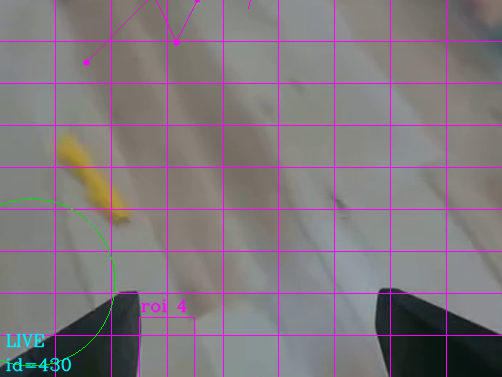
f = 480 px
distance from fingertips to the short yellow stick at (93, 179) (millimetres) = 193
